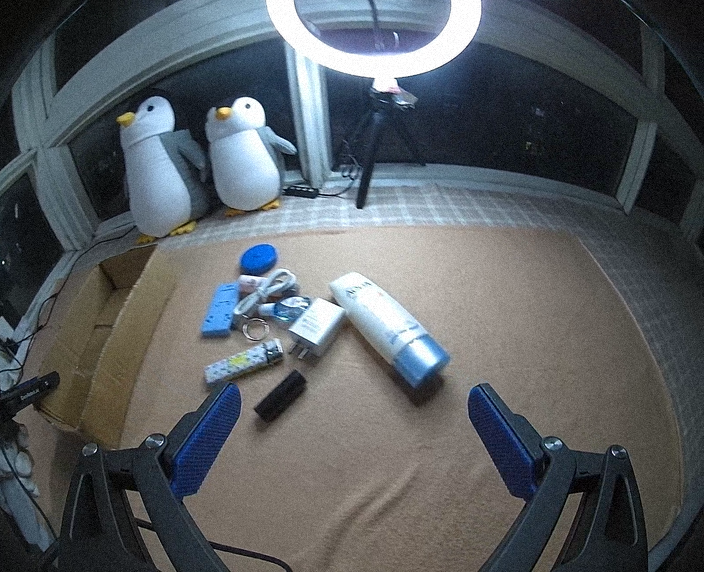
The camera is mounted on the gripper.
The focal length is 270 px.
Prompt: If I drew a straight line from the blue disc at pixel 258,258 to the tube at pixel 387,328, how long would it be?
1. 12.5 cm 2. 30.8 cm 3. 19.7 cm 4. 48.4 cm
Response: 3. 19.7 cm

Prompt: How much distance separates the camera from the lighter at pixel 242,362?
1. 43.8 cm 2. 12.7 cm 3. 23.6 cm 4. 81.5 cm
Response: 3. 23.6 cm

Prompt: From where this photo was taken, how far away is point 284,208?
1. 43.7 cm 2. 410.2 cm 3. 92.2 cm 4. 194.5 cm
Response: 1. 43.7 cm

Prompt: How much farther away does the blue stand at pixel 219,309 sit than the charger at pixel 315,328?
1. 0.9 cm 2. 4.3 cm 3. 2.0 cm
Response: 2. 4.3 cm

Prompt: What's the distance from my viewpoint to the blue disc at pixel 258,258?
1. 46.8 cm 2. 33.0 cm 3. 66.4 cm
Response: 2. 33.0 cm

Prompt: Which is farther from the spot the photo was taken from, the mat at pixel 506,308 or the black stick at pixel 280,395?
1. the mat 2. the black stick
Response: 1. the mat

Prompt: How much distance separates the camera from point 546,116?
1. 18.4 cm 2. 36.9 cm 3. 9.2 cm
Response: 2. 36.9 cm

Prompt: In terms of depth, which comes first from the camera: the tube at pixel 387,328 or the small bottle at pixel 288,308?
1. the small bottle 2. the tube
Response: 2. the tube

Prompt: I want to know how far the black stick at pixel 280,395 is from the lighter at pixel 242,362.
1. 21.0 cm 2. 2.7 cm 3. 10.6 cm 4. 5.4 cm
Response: 4. 5.4 cm

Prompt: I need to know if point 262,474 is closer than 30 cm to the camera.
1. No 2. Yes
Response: 2. Yes

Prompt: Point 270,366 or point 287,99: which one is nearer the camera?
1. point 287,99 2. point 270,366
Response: 2. point 270,366

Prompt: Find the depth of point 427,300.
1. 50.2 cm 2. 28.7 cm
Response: 2. 28.7 cm

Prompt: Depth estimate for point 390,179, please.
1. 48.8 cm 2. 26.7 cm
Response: 1. 48.8 cm

